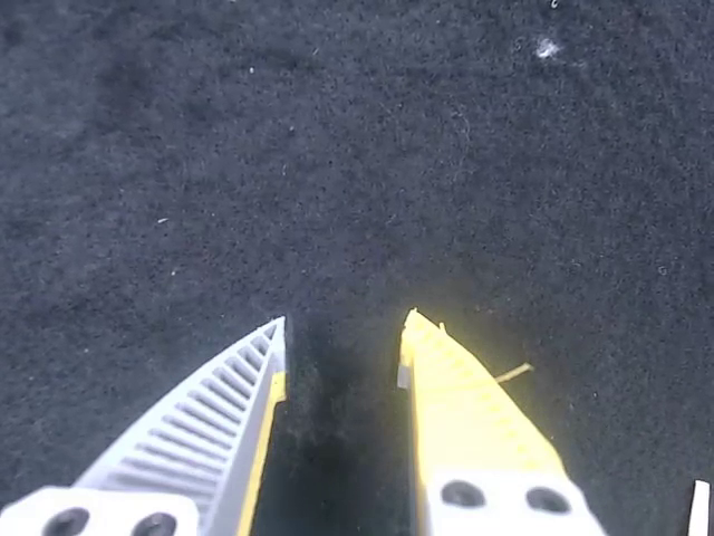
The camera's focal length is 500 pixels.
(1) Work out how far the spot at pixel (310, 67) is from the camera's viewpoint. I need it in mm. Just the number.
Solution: 151
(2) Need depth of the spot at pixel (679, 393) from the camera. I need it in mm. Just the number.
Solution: 183
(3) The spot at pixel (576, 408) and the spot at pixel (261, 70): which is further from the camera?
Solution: spot at pixel (576, 408)
